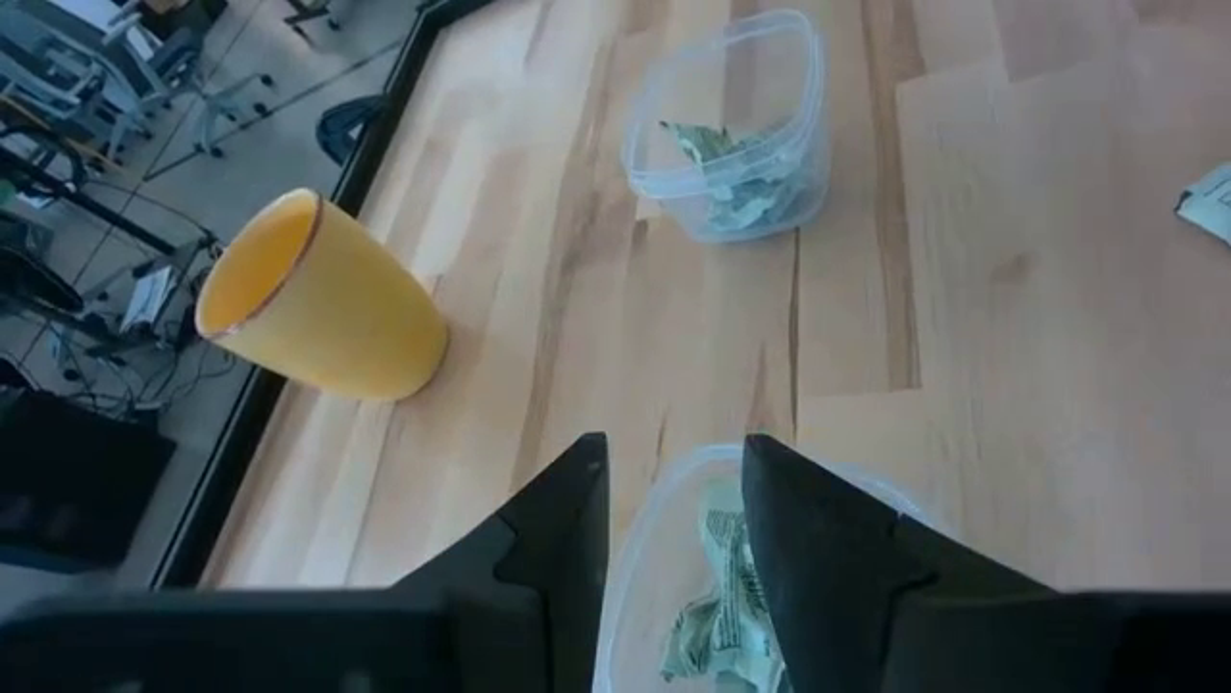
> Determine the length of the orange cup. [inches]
4.8
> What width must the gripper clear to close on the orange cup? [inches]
3.1
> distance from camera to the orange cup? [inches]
11.1
